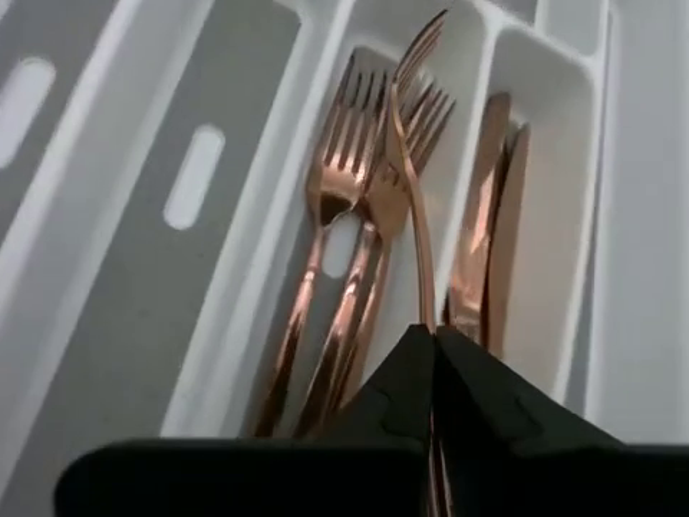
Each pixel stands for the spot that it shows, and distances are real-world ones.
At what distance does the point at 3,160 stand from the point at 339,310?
0.397 ft

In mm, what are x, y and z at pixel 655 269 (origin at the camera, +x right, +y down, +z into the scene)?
(134, 5, 187)

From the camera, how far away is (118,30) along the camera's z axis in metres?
0.144

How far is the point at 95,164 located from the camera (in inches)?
6.01

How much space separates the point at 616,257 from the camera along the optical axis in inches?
7.75

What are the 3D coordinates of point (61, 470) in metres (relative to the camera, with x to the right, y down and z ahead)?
(-0.084, 0.063, 0.146)

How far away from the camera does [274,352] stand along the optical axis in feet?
0.544

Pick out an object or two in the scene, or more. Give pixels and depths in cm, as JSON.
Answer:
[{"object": "fork", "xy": [414, 187], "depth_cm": 17.4}]

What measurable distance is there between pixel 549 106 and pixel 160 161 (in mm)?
163

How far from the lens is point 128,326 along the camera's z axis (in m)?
0.160

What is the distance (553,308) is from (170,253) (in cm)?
14.3

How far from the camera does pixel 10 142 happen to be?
0.534 feet

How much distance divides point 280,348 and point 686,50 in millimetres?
251

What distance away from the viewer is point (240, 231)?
0.175 m

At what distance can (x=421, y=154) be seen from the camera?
0.595 ft

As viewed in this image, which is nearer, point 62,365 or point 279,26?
point 62,365

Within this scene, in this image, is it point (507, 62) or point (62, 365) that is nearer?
point (62, 365)
